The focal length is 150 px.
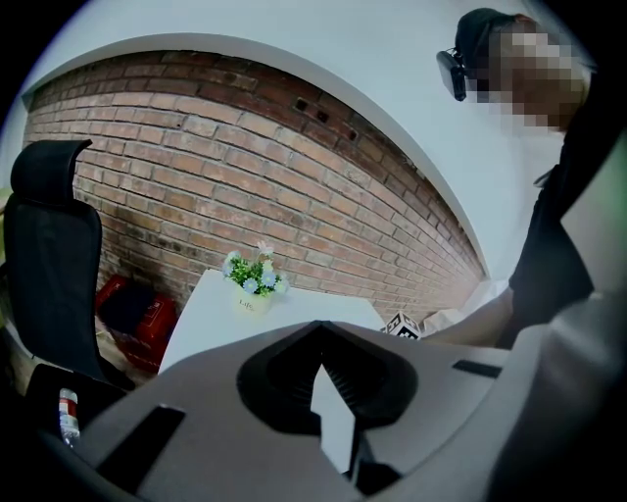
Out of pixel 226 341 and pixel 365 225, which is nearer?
pixel 226 341

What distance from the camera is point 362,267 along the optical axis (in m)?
0.695

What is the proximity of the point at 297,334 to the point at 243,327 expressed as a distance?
0.365 m

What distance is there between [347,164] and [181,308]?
94.1 cm

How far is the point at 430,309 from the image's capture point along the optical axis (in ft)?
4.070

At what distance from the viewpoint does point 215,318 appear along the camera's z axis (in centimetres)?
33.6

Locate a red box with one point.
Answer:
(151, 333)

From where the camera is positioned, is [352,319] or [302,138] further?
[352,319]

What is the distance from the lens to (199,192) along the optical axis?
1.258ft

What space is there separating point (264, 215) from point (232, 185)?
0.455 ft

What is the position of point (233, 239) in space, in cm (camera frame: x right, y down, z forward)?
(-28.7, -3.6, 48.0)

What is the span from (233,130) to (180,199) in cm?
27.6

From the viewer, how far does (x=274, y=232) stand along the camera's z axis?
51.1 cm

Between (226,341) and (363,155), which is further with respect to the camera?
(363,155)

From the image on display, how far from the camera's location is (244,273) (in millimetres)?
359

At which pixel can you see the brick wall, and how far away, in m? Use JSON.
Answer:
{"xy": [295, 177], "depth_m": 0.450}

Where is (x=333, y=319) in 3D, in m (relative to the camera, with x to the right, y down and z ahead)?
(0.072, 0.276, 0.554)

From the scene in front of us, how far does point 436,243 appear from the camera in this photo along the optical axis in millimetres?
795

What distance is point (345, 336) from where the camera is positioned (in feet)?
0.265
